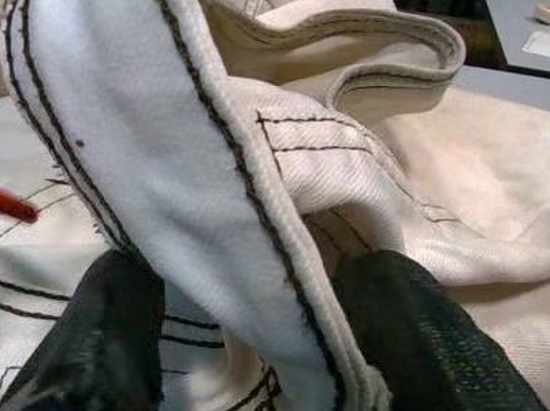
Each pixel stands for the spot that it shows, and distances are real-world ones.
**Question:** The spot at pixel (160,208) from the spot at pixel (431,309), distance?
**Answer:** about 3.6 centimeters

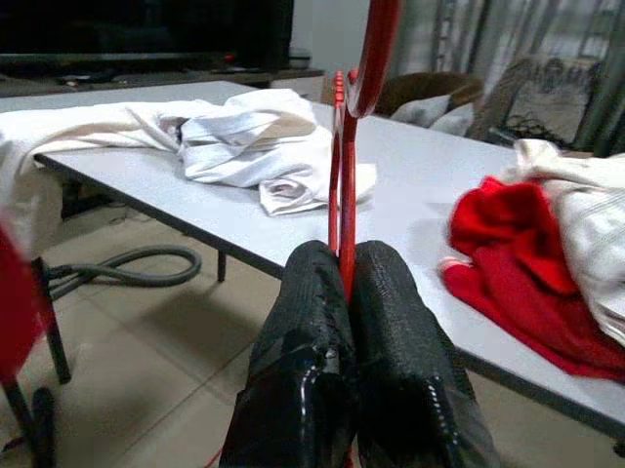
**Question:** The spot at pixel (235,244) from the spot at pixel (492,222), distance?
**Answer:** about 22.3 centimeters

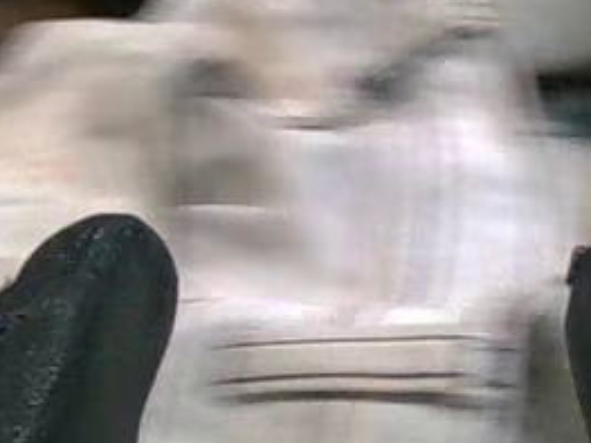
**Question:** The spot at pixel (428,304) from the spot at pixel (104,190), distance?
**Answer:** about 11.2 centimeters

